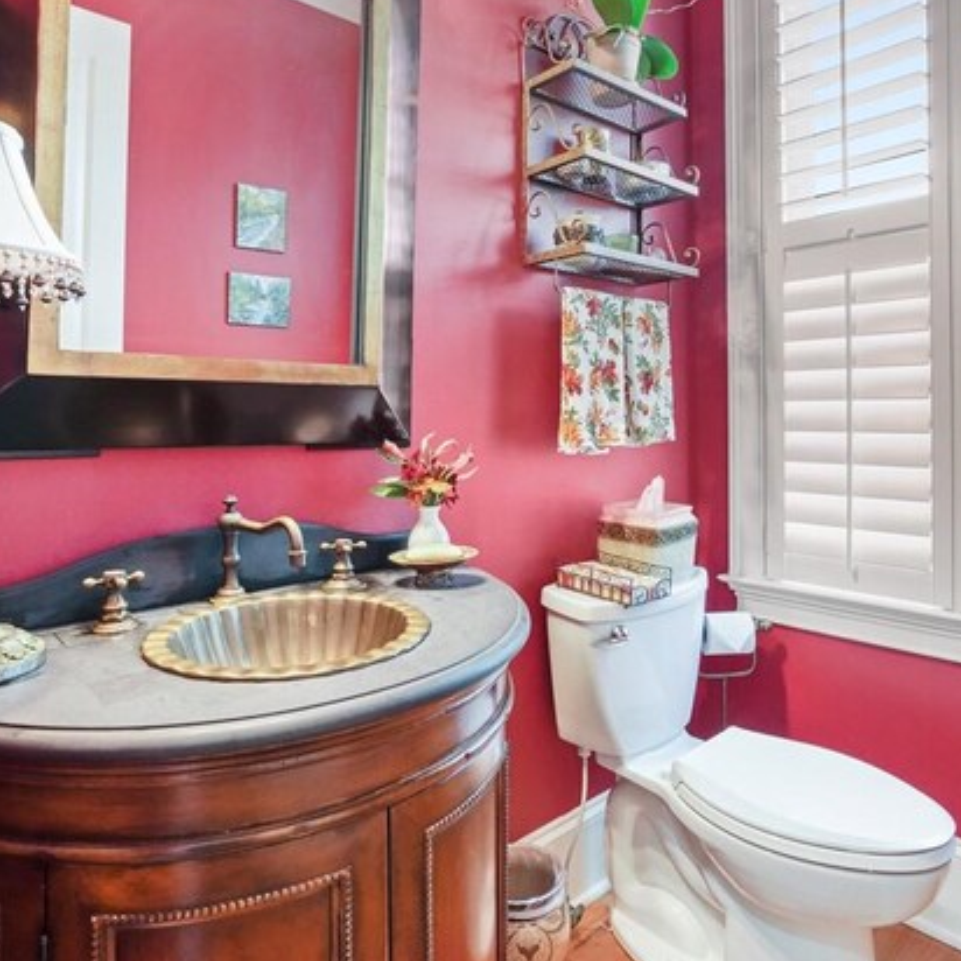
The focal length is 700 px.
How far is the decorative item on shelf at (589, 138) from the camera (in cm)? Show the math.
Opposite edges: (562, 138), (611, 142)
Real size ~ 11.4 cm
Apparent size = sqrt((611 - 562)**2 + (142 - 138)**2) = 49 px
Depth = focal length * real size / apparent size = 700 * 11.4 / 49 = 162.9 cm
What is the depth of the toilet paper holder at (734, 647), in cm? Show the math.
Opposite edges: (763, 618), (720, 729)
Real size ~ 33.4 cm
Apparent size = sqrt((763 - 720)**2 + (729 - 618)**2) = 119 px
Depth = focal length * real size / apparent size = 700 * 33.4 / 119 = 196.5 cm
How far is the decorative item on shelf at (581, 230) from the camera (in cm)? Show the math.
Opposite edges: (552, 235), (603, 231)
Real size ~ 11.6 cm
Apparent size = sqrt((603 - 552)**2 + (235 - 231)**2) = 51 px
Depth = focal length * real size / apparent size = 700 * 11.6 / 51 = 159.2 cm
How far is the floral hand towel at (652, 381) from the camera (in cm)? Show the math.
Opposite edges: (646, 299), (652, 445)
Real size ~ 38.5 cm
Apparent size = sqrt((652 - 646)**2 + (445 - 299)**2) = 146 px
Depth = focal length * real size / apparent size = 700 * 38.5 / 146 = 184.6 cm
